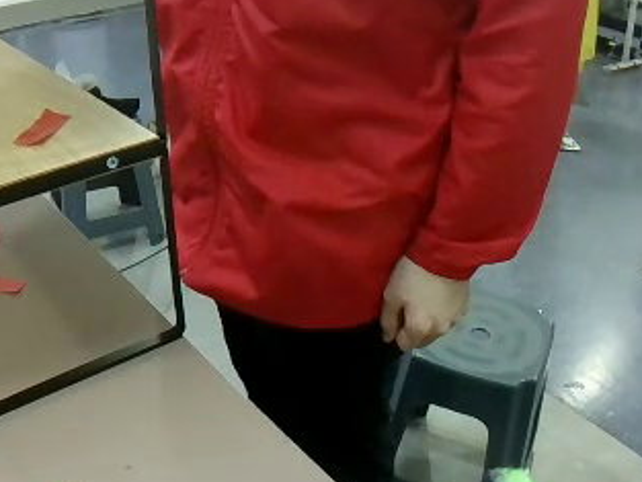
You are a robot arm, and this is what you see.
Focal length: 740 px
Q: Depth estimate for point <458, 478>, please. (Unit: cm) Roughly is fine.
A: 148
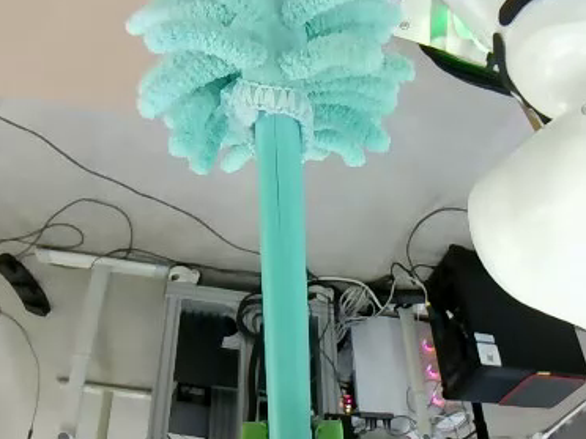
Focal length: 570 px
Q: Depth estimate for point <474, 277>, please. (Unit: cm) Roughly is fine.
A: 183
